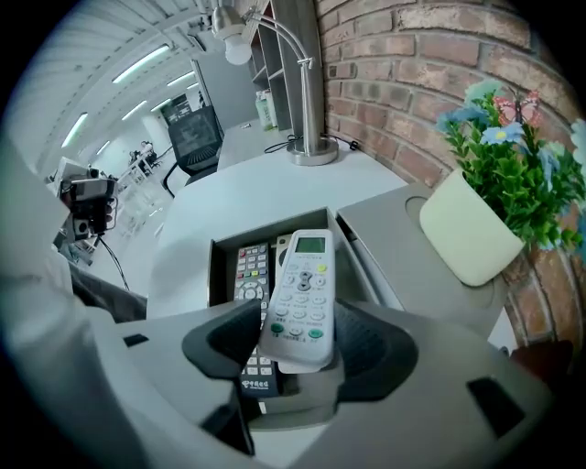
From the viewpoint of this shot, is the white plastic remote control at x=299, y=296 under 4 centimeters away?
No
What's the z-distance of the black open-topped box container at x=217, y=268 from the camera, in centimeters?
About 17.4 centimeters
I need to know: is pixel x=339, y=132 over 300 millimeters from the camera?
Yes
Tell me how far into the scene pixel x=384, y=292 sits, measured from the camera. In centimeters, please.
About 12.9 centimeters
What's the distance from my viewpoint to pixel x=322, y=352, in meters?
About 0.067 meters
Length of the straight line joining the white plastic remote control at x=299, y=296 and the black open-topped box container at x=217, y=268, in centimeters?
About 13.6 centimeters
